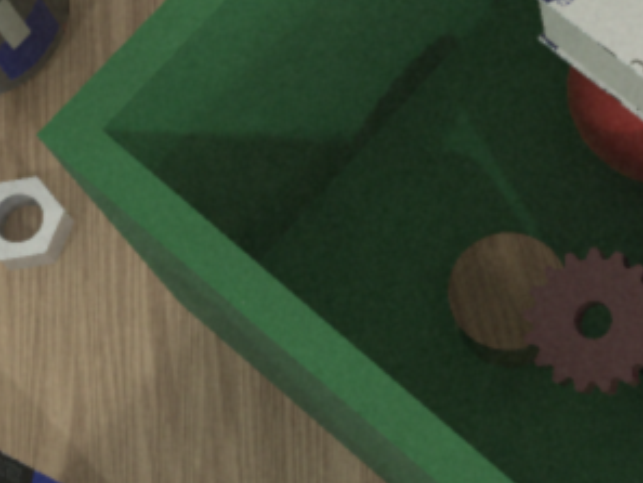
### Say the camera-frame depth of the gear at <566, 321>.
The image puts the gear at <566, 321> at a depth of 66.5 centimetres.

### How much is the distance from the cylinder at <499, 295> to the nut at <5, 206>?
A straight line from the cylinder at <499, 295> to the nut at <5, 206> would be 20.8 centimetres long.

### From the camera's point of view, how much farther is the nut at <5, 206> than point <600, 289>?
The depth of the nut at <5, 206> exceeds that of point <600, 289> by 13.8 centimetres.

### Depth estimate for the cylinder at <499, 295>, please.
The image puts the cylinder at <499, 295> at a depth of 73.7 centimetres.

